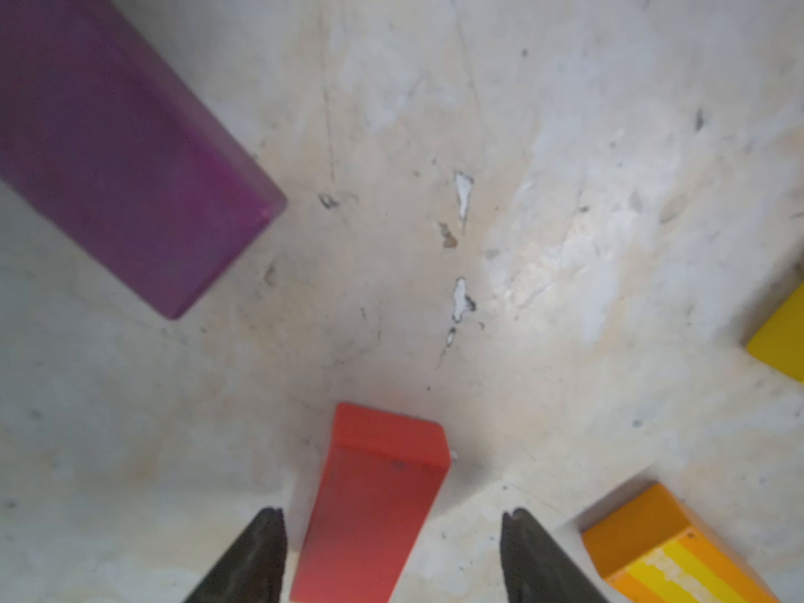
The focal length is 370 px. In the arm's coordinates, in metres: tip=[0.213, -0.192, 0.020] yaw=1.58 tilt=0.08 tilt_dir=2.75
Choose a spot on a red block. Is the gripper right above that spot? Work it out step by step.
Red block: at (371, 509)
Spot straight below the gripper: (381, 515)
Offset right in the image ≈ -0.003 m
Offset up in the image ≈ 0.008 m
Image right, in the arm's axes = (cos(yaw), sin(yaw)) = (cos(1.58), sin(1.58)) = (-0.009, 1.000)
Image up, in the arm's axes = (-sin(yaw), cos(yaw)) = (-1.000, -0.009)
Move = offset right × image right + offset up × image up = -0.003 × (-0.009, 1.000) + 0.008 × (-1.000, -0.009) = (-0.008, -0.003) m
Target = tip + move = (0.213, -0.192) + (-0.008, -0.003) = (0.205, -0.195) m
Length of the move = √((-0.008)² + (-0.003)²) = 0.009 m
Lined up (within 0.02 m)? 0.009 < 0.02, so yes
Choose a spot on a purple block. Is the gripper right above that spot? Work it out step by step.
Purple block: at (71, 126)
Spot straight below the gripper: (381, 515)
Offset right in the image ≈ -0.046 m
Offset up in the image ≈ 0.085 m
Image right, in the arm's axes = (cos(yaw), sin(yaw)) = (cos(1.58), sin(1.58)) = (-0.009, 1.000)
Image up, in the arm's axes = (-sin(yaw), cos(yaw)) = (-1.000, -0.009)
Move = offset right × image right + offset up × image up = -0.046 × (-0.009, 1.000) + 0.085 × (-1.000, -0.009) = (-0.085, -0.047) m
Target = tip + move = (0.213, -0.192) + (-0.085, -0.047) = (0.128, -0.239) m
Length of the move = √((-0.085)² + (-0.047)²) = 0.097 m
Lined up (within 0.02 m)? 0.097 ≥ 0.02, so no
